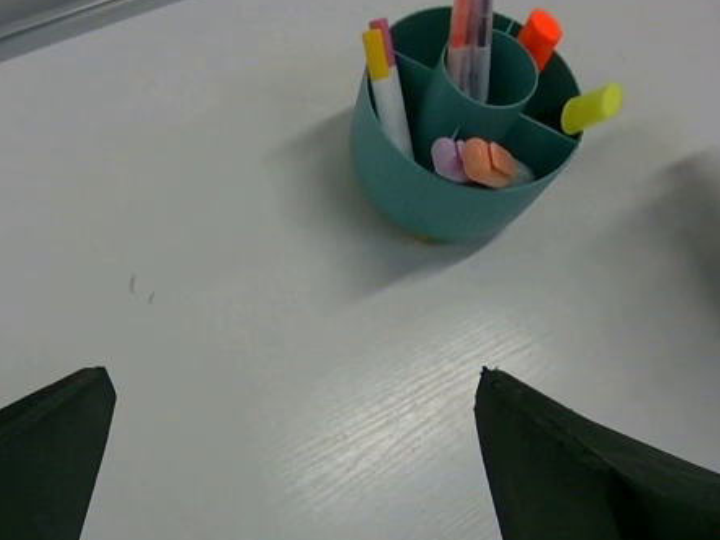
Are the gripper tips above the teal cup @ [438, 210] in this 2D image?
no
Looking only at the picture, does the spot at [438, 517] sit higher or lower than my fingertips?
lower
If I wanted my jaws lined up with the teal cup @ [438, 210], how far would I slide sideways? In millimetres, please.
right by 89 millimetres
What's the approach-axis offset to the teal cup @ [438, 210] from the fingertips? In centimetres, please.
23.5 centimetres
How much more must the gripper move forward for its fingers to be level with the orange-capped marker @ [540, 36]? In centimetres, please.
30.0 centimetres
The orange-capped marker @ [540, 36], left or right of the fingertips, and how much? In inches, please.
right by 5.9 inches
